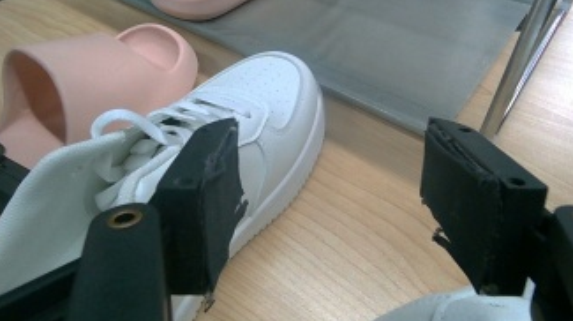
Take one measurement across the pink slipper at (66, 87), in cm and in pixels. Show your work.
Real size ≈ 15.2 cm
Endpoints: (0, 118), (180, 35)
Size in the image = sqrt((180 - 0)^2 + (118 - 35)^2) = 198 px
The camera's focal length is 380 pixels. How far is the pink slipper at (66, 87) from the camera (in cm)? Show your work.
Depth = focal length * real size / size in the image = 380 * 15.2 / 198 = 29.2 cm
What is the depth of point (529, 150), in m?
0.281
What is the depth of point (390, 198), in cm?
25.8
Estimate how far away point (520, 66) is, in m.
0.215
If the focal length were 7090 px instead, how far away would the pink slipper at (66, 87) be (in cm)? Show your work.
Depth = focal length * real size / size in the image = 7090 * 15.2 / 198 = 544.3 cm
